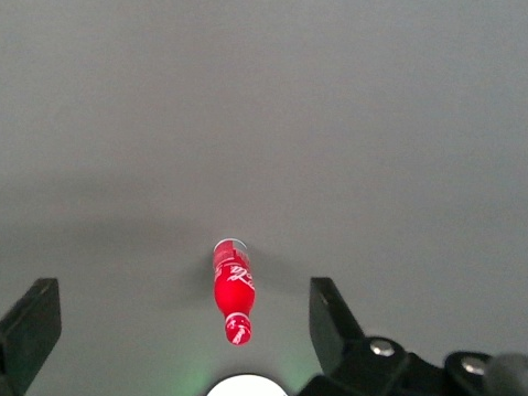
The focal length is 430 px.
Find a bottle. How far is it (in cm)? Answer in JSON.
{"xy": [235, 292], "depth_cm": 51.7}
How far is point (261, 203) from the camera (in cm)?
62.6
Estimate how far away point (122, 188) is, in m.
0.618
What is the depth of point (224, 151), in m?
0.607
